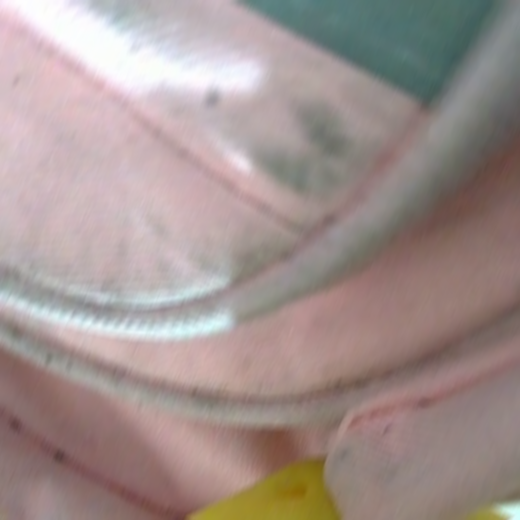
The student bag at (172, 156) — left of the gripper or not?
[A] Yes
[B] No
[A] Yes
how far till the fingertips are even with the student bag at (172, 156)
18 mm
